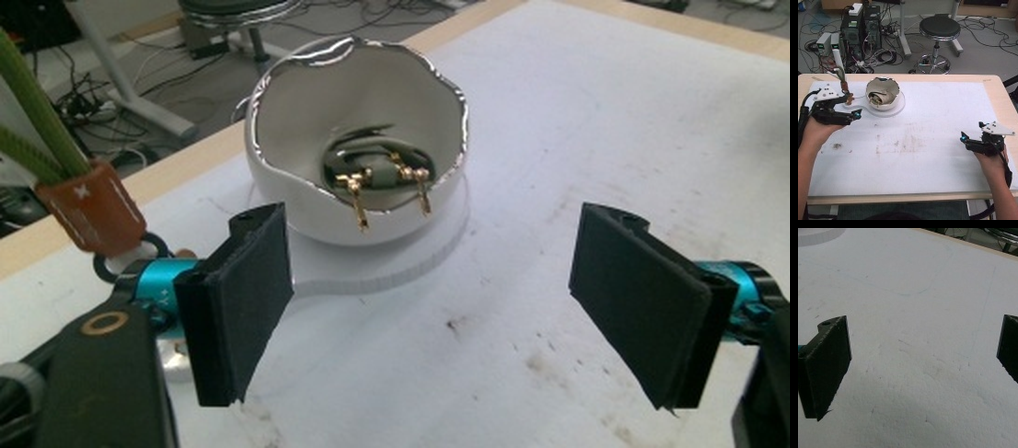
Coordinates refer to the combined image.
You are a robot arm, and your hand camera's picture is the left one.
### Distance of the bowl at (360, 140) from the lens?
Roughly 218 millimeters.

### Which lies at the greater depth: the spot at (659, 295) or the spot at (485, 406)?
The spot at (485, 406).

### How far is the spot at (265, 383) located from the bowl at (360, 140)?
Best guess: 145 millimeters.

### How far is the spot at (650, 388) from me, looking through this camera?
It's about 77 millimeters away.

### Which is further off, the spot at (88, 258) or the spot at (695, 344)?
It's the spot at (88, 258).

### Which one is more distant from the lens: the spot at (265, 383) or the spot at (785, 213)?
The spot at (785, 213) is further away.

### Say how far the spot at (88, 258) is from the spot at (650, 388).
They're about 345 millimeters apart.

